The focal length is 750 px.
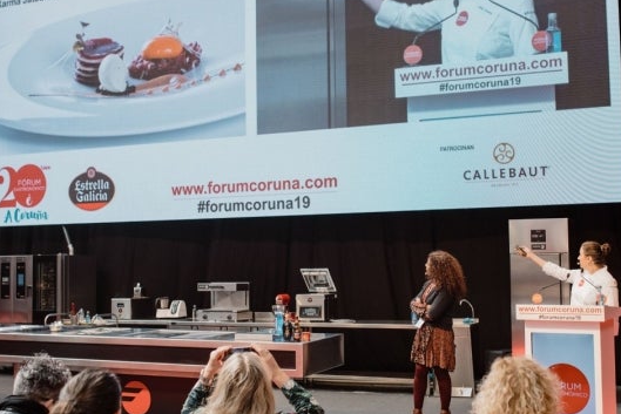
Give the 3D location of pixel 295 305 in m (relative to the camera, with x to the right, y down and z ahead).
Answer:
(-0.16, 1.00, 7.63)

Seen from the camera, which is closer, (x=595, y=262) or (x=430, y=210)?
(x=595, y=262)

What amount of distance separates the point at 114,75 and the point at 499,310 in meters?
4.48

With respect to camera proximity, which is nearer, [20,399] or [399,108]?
[20,399]

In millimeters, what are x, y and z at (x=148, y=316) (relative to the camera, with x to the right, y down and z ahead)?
(-1729, 1165, 7986)

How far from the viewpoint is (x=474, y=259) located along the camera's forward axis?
6.98m

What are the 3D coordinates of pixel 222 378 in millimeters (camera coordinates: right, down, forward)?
(-280, 545, 2382)

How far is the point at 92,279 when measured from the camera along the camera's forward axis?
8324 millimetres

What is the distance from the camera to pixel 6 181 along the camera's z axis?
811 centimetres

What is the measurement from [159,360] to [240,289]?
2386mm

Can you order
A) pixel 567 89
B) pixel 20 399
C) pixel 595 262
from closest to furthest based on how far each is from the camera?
pixel 20 399, pixel 595 262, pixel 567 89

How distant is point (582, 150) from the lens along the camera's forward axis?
591cm

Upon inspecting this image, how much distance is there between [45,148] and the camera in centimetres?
797

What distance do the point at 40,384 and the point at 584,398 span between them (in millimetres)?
2928

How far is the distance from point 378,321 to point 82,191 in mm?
3347

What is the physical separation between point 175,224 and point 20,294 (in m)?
1.83

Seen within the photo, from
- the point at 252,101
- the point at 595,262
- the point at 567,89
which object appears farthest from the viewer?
the point at 252,101

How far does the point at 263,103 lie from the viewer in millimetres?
7023

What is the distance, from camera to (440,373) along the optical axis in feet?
16.8

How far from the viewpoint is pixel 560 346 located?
418 centimetres

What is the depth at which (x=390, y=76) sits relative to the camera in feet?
21.6

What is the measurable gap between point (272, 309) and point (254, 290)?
463mm
